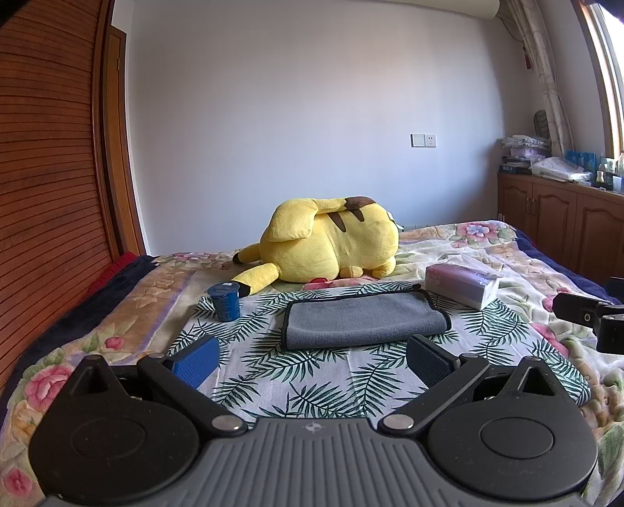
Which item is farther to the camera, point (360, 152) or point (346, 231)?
point (360, 152)

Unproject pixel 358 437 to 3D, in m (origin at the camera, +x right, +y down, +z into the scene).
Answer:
(0.010, 0.037, 0.056)

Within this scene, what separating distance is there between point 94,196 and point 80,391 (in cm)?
91.0

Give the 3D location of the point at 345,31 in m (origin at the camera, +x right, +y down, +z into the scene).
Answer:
(0.191, -1.481, 1.339)

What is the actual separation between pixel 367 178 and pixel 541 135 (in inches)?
53.44

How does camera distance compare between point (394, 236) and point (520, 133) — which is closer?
point (394, 236)

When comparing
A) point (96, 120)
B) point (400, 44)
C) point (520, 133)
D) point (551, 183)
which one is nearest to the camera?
point (96, 120)

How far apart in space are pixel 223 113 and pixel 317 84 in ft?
1.948

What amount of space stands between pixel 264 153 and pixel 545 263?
1.535m

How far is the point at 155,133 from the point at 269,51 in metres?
0.888

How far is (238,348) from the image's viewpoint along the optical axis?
1.562 ft

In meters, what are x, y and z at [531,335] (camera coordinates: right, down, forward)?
(0.389, 0.117, 0.405)

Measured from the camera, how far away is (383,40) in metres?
1.357

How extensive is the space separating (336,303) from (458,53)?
1931 millimetres

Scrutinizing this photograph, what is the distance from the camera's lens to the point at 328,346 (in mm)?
457

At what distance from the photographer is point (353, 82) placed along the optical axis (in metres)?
1.470

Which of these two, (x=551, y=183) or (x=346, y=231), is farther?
(x=551, y=183)

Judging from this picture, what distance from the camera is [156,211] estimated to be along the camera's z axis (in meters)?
1.713

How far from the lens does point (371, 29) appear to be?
132.9 centimetres

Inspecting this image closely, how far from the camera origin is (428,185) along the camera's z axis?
1.682 meters

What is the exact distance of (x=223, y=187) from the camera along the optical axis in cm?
167.9

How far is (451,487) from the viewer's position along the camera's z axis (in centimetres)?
3.8

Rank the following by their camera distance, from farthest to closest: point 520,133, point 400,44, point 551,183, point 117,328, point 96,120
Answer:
point 520,133 > point 400,44 > point 551,183 > point 96,120 > point 117,328
